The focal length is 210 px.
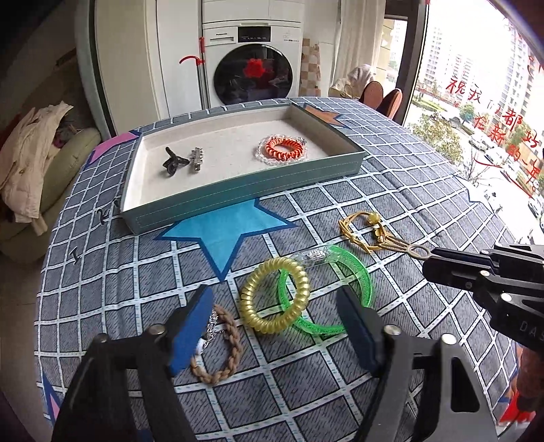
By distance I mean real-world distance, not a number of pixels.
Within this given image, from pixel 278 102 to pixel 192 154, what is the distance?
1.016 feet

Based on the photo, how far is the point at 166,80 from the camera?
0.896 meters

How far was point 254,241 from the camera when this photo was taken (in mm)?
192

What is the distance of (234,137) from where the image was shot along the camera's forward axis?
0.319 metres

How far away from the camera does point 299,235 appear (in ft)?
0.650

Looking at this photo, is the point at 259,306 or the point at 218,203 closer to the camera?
the point at 259,306

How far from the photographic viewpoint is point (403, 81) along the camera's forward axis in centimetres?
80.4

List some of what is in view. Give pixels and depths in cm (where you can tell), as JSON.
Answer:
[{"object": "braided tan bracelet", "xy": [224, 350]}, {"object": "green bangle", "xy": [356, 270]}, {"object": "washing machine", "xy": [253, 65], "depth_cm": 96.3}, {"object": "teal tray", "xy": [238, 190], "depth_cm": 20.8}, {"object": "yellow cord hair tie", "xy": [367, 231]}, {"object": "gold coil tie", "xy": [274, 295]}]

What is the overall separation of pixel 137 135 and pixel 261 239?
0.405 meters

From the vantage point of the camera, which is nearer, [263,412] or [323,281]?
[263,412]

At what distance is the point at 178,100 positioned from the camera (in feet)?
3.388

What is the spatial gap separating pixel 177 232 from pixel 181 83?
4.169 feet

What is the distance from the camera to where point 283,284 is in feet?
0.514

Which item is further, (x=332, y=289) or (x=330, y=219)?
(x=330, y=219)

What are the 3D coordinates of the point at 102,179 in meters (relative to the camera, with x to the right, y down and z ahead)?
(-0.299, -0.093, 0.265)

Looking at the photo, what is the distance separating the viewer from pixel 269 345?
5.26 inches

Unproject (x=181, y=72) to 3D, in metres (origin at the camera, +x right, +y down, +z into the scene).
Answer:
(-0.559, -0.957, 0.893)
